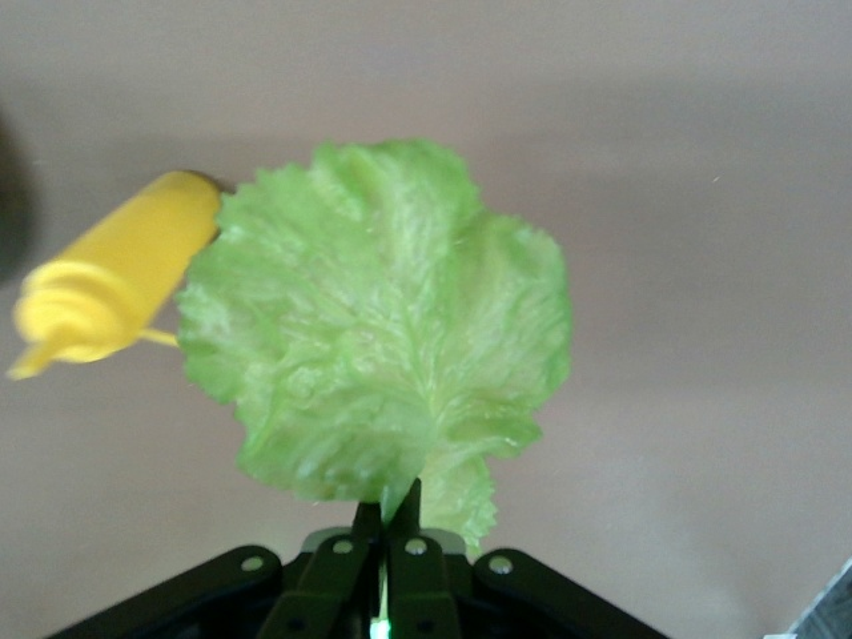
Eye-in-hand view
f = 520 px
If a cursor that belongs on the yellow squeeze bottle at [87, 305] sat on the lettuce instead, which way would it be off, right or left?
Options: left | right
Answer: right
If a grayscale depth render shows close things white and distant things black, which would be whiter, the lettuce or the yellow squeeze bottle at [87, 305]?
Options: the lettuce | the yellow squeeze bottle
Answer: the lettuce
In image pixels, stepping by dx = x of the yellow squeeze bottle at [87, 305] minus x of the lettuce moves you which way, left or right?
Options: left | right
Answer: left
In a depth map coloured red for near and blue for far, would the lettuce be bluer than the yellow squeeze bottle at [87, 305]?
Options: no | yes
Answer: no
